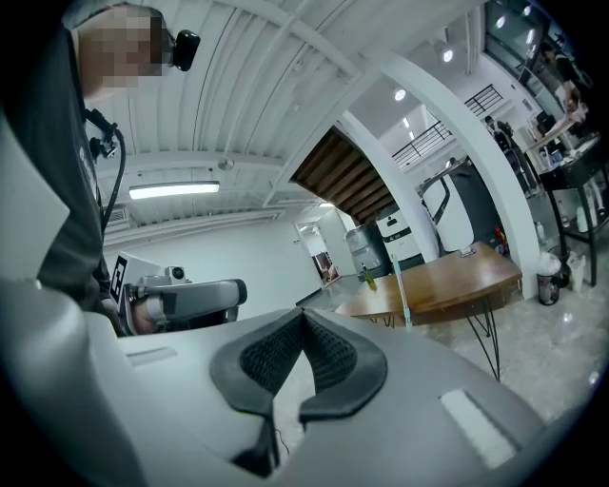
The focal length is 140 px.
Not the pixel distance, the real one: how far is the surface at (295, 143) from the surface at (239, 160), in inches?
35.8 in
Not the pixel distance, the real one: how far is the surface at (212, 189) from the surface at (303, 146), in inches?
55.4 in
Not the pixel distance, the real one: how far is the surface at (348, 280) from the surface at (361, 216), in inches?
66.2 in
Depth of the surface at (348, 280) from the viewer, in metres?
3.593 m
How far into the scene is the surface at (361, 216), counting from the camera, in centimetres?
348.6 cm
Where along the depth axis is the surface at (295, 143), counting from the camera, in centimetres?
202.0 cm
